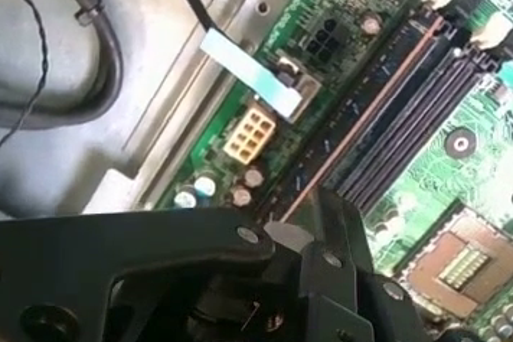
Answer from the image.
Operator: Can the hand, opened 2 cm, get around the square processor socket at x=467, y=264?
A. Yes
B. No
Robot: B
